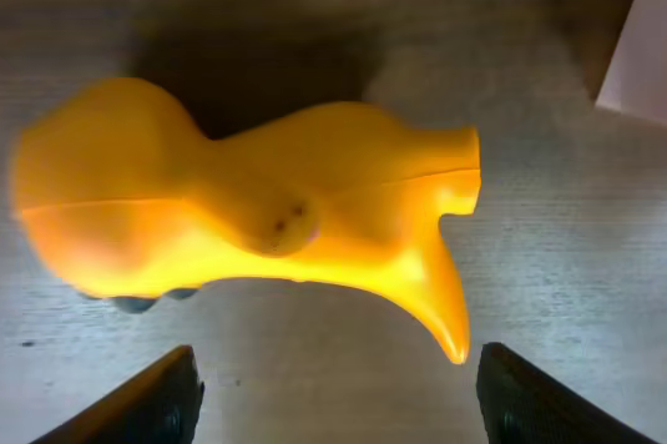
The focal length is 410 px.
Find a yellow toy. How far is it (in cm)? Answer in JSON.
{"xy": [160, 210], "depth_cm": 11.1}
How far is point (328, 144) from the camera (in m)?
0.118
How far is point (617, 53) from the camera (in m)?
0.154
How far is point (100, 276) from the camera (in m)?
0.116
